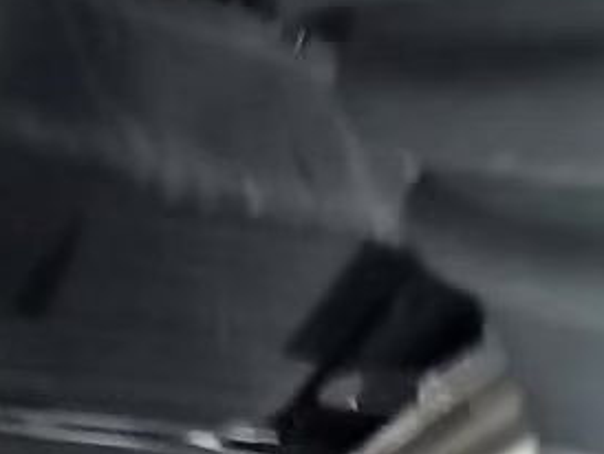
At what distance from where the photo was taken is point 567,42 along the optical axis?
0.10 meters

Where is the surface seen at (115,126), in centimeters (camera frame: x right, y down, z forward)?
(-3.8, -2.0, 14.4)

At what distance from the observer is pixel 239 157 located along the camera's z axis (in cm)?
15.1

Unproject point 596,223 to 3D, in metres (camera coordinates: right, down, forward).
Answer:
(0.042, 0.000, 0.110)

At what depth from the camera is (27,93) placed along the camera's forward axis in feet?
0.45

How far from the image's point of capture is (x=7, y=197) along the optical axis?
158 millimetres

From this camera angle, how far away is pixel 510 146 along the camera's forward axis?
10.6 centimetres

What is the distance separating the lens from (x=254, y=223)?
0.17 meters

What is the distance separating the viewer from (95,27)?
0.430 ft

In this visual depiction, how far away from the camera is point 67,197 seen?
0.523ft

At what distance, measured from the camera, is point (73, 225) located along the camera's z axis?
0.17 m

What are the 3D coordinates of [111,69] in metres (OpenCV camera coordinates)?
(-0.037, -0.030, 0.136)
